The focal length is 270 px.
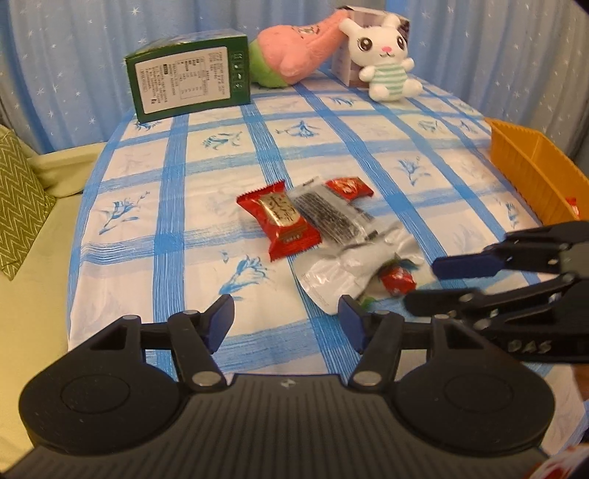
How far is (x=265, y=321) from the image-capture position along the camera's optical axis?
194 mm

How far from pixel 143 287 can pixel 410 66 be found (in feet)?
1.895

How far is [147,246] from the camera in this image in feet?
0.766

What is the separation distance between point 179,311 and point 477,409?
0.655ft

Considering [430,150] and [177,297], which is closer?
[177,297]

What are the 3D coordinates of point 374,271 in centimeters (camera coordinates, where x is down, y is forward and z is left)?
(2.7, 18.9, -6.2)

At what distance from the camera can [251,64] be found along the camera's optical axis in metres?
0.472

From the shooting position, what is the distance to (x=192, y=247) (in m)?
0.237

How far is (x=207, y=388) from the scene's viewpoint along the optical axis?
0.186 feet

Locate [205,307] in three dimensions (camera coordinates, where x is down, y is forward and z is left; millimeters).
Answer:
(56, 199, 62)

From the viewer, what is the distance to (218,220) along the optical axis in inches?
10.18

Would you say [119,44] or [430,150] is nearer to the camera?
[430,150]

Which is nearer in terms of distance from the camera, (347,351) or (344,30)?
(347,351)

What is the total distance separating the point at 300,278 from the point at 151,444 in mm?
168

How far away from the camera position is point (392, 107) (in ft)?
1.519

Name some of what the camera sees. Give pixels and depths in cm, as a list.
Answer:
- crumpled silver packet [342, 275]: 19.3 cm
- checked tablecloth [206, 155]: 33.0 cm
- small red candy [398, 282]: 19.4 cm
- large red wrapped snack [280, 221]: 22.2 cm
- green box [188, 77]: 37.9 cm
- pink plush [295, 52]: 43.6 cm

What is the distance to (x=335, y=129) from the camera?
15.18 inches

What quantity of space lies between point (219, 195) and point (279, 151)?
105 millimetres
